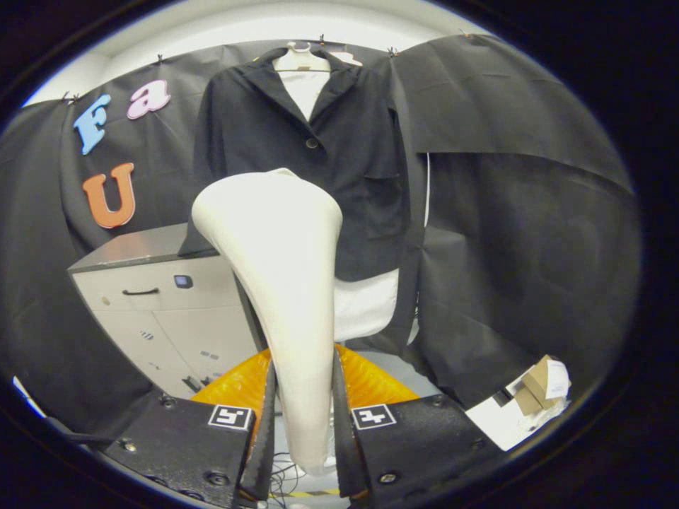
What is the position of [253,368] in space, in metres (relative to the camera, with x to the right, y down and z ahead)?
(-0.043, 0.070, 0.099)

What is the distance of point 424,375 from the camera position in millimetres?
907

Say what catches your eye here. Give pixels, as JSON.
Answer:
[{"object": "black jacket", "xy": [301, 141]}, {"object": "white steamer", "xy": [281, 283]}]

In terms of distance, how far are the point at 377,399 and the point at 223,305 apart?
0.40 metres

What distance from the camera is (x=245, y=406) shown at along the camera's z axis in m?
0.07

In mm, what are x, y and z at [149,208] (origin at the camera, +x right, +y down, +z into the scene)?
(-655, -195, 574)

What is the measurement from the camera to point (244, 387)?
0.08 m

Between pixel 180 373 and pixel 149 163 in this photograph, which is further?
pixel 149 163

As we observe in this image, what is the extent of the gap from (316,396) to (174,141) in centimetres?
87.4

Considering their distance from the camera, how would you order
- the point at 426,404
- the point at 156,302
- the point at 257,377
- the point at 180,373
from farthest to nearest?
the point at 180,373 → the point at 156,302 → the point at 257,377 → the point at 426,404

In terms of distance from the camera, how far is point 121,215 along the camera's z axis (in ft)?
1.69

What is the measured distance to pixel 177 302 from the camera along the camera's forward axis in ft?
1.17

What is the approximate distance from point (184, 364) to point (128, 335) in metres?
0.18

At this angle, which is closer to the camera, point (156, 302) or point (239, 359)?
point (156, 302)

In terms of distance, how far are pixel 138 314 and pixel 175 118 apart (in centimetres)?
74.3

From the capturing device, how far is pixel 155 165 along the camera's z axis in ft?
1.74

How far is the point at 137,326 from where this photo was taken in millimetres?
346

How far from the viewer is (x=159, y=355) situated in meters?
0.40
